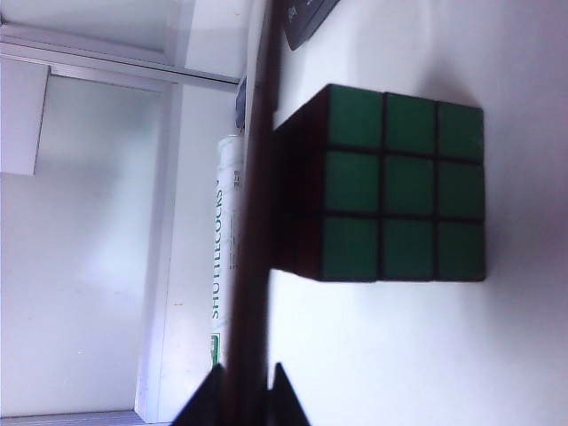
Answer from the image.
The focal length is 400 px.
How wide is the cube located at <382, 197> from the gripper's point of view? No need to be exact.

7 centimeters

